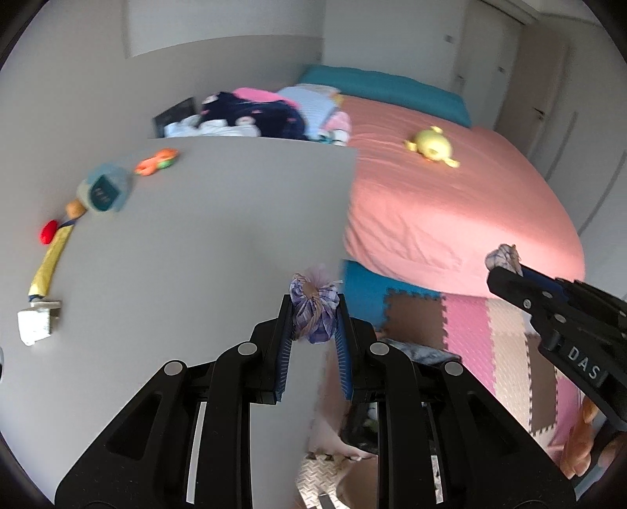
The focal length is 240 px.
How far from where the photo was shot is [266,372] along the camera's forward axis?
7.1cm

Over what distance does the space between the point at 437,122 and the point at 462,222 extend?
107.3 centimetres

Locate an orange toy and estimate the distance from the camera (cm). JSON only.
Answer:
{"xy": [157, 161], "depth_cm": 30.8}

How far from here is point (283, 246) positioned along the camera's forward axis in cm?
23.8

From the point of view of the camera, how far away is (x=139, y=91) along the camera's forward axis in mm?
341

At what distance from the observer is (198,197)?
0.928ft

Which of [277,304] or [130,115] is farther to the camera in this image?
[130,115]

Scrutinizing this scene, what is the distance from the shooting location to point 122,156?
37.4 centimetres

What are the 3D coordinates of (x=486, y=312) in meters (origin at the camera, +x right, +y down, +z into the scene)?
(0.866, 0.309, 0.970)

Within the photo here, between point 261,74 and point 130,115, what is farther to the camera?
point 261,74

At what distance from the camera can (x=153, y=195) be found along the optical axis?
28.4cm

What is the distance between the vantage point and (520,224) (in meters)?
0.758

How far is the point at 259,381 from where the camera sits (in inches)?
2.63

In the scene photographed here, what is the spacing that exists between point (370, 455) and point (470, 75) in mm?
3940

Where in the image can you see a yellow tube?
[50,263]

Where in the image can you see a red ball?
(49,232)

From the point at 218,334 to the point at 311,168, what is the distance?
25.2 centimetres

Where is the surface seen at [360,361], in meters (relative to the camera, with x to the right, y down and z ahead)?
(0.016, 0.038, 0.076)

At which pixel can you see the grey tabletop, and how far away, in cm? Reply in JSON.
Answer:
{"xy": [196, 242], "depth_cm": 23.5}

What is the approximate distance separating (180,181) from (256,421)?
322 millimetres

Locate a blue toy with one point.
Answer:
[104, 189]

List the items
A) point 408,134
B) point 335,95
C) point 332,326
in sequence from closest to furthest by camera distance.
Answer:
point 332,326 → point 408,134 → point 335,95

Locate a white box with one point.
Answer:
(36, 322)
